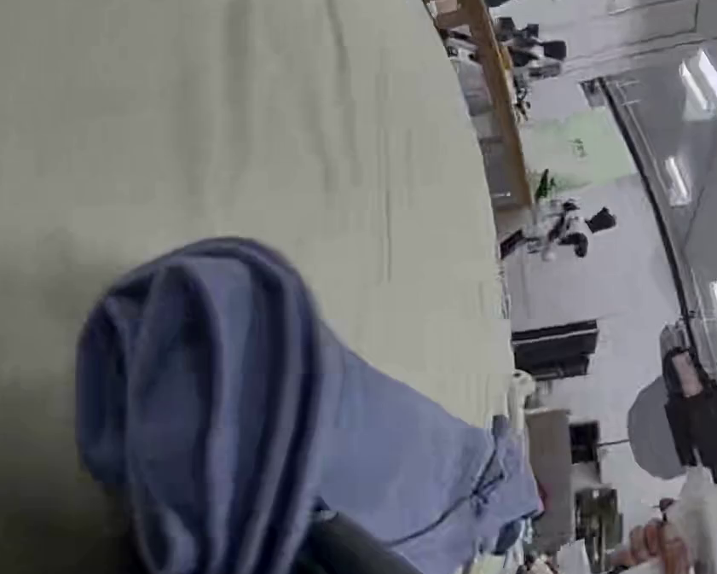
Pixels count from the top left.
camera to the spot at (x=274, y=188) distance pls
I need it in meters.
0.197m

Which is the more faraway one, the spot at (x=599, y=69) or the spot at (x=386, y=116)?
the spot at (x=599, y=69)

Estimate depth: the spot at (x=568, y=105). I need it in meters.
6.868m

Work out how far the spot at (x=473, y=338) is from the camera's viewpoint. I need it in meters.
0.675m

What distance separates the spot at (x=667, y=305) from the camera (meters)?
5.322m

